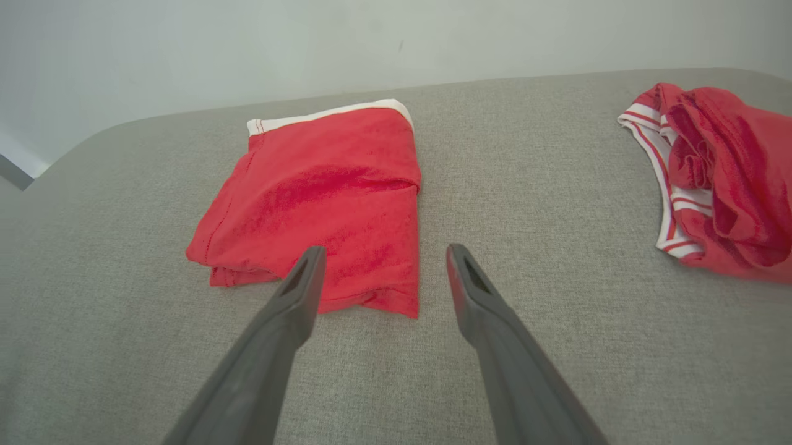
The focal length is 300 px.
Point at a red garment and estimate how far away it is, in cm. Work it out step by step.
Position in the image: (320, 189)
Endpoints: (211, 205), (416, 208)
Span in the image = sqrt((416 - 211)^2 + (208 - 205)^2) = 205 px
Actual span ≈ 16.3 cm
Distance from the camera = focal length * actual span / span in the image = 300 * 16.3 / 205 = 23.9 cm
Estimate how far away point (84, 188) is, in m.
0.36
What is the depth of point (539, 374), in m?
0.06
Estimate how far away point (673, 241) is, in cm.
18.5
